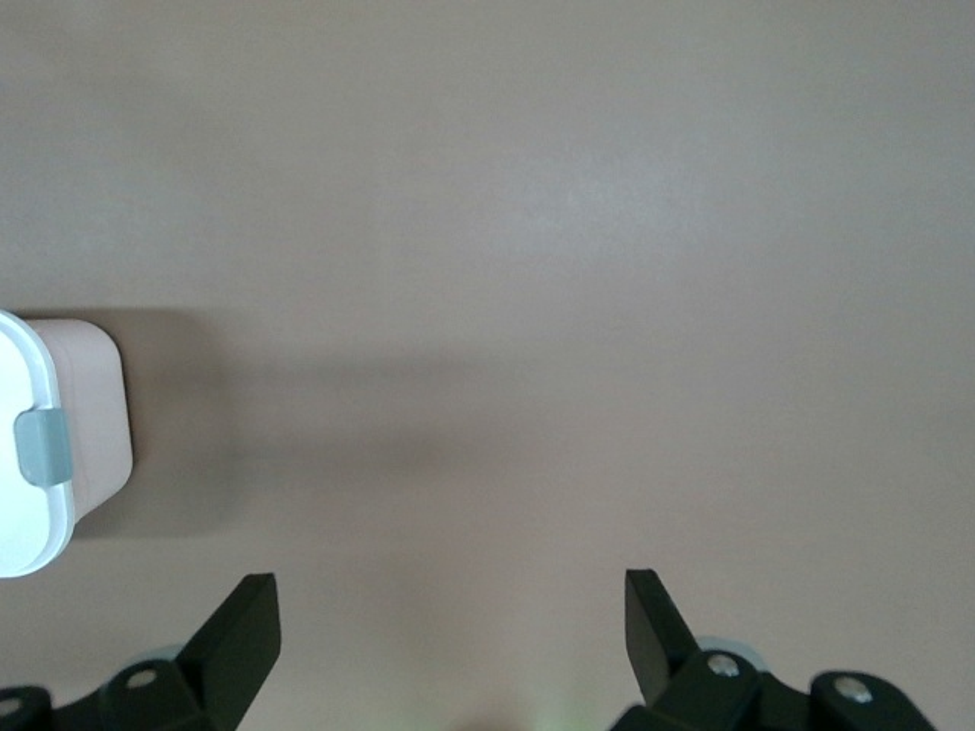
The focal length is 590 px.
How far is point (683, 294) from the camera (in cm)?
60.5
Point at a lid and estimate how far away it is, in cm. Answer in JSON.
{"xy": [35, 445], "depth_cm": 47.6}
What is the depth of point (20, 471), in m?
0.482
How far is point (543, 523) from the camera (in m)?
0.651
